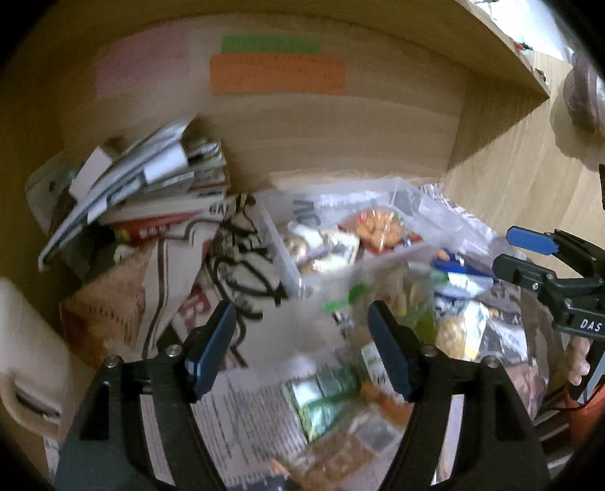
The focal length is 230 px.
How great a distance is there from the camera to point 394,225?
0.281m

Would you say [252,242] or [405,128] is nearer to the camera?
[252,242]

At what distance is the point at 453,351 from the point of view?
6.09 inches

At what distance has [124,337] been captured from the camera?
0.634 ft

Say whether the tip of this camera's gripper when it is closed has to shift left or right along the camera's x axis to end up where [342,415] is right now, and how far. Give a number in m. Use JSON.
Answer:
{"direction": "right", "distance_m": 0.029}

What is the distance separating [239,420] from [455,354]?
190 mm

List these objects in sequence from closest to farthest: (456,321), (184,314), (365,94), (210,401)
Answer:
(210,401) → (456,321) → (184,314) → (365,94)

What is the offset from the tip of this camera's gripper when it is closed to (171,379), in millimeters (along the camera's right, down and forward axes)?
(-40, 8, -75)

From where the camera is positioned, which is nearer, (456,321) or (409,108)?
(456,321)

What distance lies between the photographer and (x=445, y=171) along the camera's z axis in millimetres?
485

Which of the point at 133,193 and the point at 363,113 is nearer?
the point at 133,193

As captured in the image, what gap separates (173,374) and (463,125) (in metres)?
0.617

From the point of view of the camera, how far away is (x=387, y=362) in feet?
0.274

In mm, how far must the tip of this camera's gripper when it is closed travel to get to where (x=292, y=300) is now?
128

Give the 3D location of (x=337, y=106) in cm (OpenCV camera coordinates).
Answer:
(5.7, -22.3, 32.5)

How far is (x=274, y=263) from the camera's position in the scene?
0.957 ft

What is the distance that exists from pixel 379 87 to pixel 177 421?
45.1cm

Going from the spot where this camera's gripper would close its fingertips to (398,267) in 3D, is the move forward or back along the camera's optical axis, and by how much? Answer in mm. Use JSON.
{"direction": "forward", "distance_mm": 50}

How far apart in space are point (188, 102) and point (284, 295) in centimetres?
29.0

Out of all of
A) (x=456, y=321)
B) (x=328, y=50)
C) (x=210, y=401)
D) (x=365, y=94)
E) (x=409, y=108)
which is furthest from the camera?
(x=409, y=108)

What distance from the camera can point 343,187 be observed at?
0.420 metres

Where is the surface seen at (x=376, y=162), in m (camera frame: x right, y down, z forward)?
(0.145, -0.159, 0.418)

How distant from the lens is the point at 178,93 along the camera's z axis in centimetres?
23.7

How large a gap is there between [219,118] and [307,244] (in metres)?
0.226

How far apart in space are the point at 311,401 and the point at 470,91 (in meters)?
0.619

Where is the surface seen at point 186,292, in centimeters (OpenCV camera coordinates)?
(-12.7, 5.3, 23.0)

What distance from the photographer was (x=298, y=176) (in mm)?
389
